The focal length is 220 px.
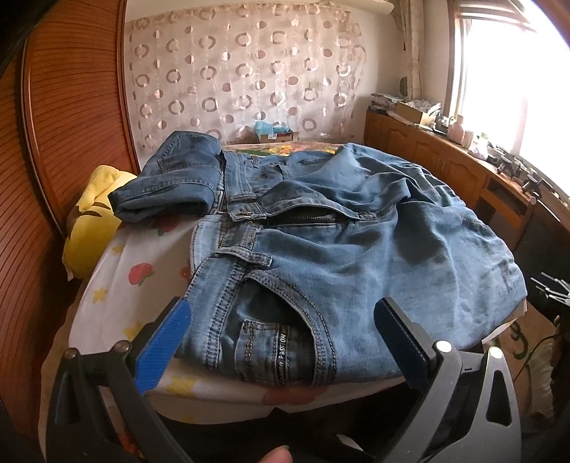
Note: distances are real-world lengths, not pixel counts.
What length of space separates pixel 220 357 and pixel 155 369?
96 mm

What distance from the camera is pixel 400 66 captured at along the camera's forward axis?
157.4cm

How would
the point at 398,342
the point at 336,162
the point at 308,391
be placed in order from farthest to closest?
the point at 336,162
the point at 308,391
the point at 398,342

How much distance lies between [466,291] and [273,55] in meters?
2.122

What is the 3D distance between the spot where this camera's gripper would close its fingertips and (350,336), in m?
0.071

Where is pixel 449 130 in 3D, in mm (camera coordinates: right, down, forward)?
(1351, -865, 1241)

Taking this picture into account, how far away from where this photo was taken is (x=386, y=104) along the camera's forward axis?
5.426 feet

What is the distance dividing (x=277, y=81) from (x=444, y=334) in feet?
6.985

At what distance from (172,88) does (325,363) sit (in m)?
2.175

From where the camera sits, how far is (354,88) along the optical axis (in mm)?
1729

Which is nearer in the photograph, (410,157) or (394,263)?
(394,263)

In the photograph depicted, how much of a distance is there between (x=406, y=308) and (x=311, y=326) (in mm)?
100

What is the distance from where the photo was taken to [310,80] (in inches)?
64.98

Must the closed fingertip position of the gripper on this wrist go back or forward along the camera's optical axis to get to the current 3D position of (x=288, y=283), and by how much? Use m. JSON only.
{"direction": "forward", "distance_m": 0.058}

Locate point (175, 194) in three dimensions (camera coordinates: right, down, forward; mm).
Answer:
(-147, -57, 266)

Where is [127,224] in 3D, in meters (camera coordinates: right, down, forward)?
(-0.255, -0.020, 0.290)

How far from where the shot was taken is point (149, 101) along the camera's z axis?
1437 mm

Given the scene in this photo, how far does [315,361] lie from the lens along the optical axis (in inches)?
5.17

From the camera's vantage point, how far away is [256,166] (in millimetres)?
423

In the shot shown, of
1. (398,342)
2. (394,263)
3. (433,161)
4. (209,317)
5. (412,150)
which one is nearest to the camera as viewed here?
(398,342)

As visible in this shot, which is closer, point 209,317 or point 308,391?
point 308,391

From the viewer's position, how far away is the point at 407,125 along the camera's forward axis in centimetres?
144.3

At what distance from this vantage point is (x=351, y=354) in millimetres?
137

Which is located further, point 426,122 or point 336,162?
point 426,122

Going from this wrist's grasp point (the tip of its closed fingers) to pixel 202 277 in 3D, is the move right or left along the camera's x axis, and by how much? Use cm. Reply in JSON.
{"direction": "left", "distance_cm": 7.2}

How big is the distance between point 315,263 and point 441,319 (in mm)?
147

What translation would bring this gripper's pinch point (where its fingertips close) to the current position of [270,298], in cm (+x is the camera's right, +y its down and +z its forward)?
(-1.1, 2.0, 5.8)
